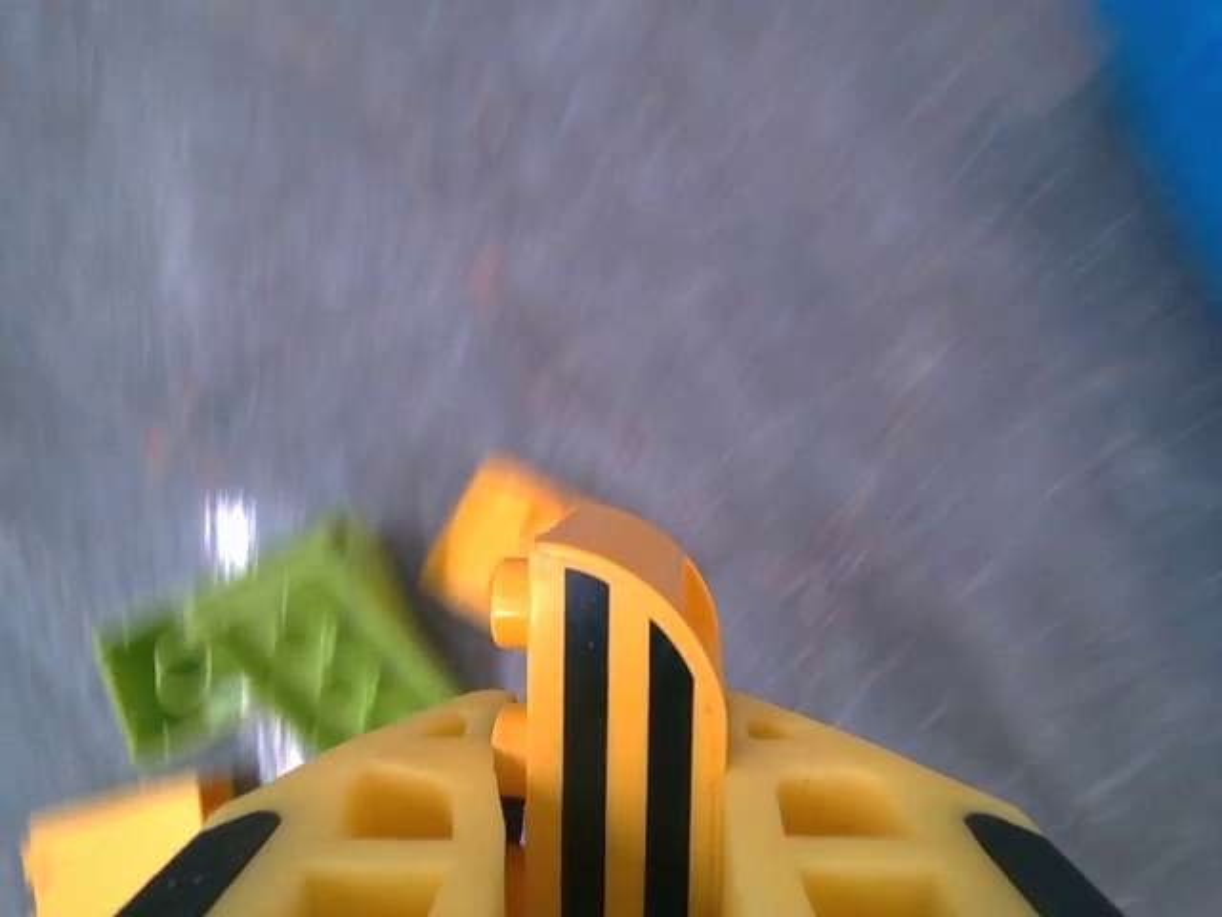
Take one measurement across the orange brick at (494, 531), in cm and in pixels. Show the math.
True span ≈ 4.2 cm
Opposite edges: (443, 597), (540, 474)
Span in the image = √((540 − 443)² + (597 − 474)²) = 157 px
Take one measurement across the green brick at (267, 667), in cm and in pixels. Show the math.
True span ≈ 4.0 cm
Opposite edges: (225, 580), (308, 748)
Span in the image = √((308 − 225)² + (748 − 580)²) = 187 px
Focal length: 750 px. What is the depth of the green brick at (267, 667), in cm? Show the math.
Depth = focal length × true span ÷ span in the image = 750 × 4.0 ÷ 187 = 16.0 cm
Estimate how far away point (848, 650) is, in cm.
19.2
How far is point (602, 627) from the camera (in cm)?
6.7
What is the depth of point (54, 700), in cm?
18.8
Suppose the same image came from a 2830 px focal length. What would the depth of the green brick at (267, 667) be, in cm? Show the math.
Depth = focal length × true span ÷ span in the image = 2830 × 4.0 ÷ 187 = 60.5 cm
